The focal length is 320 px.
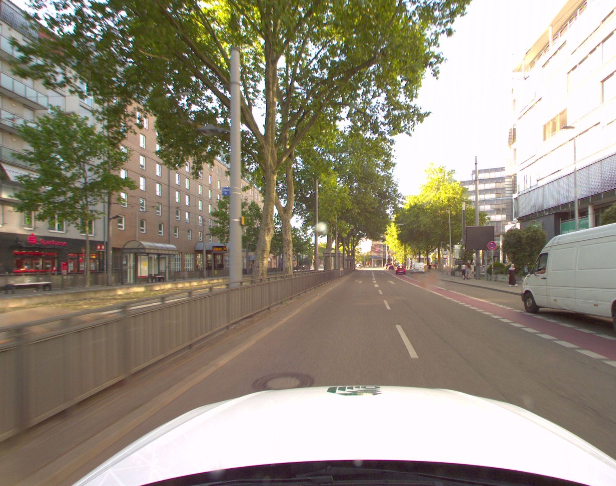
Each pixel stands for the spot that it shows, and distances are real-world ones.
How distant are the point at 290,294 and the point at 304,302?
3.74 ft

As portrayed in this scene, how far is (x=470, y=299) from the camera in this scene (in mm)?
14316

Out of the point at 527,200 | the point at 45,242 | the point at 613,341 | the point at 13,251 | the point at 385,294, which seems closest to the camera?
the point at 613,341

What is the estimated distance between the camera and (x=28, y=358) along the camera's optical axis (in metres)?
2.97

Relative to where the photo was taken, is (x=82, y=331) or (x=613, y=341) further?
(x=613, y=341)

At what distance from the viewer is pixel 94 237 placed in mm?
37904

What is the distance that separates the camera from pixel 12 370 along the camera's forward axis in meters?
2.82

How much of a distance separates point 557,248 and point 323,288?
13.2m

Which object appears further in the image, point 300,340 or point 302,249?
point 302,249

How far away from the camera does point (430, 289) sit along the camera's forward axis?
20801 millimetres

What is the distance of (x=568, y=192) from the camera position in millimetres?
27547

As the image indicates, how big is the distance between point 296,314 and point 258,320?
205 centimetres

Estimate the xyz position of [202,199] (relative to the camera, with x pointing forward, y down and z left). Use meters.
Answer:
(62.38, -7.57, 18.47)

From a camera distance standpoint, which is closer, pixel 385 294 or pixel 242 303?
pixel 242 303

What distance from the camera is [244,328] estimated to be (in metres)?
7.35

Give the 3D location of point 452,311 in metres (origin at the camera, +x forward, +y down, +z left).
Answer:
(10.50, 2.33, -5.03)

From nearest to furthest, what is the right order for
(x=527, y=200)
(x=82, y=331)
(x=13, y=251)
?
(x=82, y=331) < (x=13, y=251) < (x=527, y=200)

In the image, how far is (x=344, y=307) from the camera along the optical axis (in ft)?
39.2

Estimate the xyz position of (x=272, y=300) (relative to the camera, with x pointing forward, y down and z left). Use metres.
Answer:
(9.80, 1.72, 1.00)

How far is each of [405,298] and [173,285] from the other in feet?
57.3

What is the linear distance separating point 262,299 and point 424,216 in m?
55.0

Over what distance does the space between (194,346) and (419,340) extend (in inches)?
171

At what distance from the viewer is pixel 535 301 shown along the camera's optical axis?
9.51 metres
